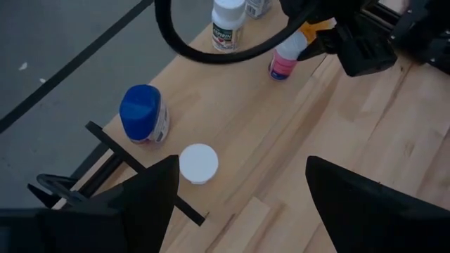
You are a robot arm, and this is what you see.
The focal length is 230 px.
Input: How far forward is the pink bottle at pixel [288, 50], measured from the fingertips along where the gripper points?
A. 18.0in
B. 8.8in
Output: B. 8.8in
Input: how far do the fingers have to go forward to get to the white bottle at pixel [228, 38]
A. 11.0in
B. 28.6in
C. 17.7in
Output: A. 11.0in
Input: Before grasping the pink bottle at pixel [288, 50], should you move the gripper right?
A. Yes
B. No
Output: A. Yes
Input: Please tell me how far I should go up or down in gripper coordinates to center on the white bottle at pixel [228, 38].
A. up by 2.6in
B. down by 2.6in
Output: A. up by 2.6in
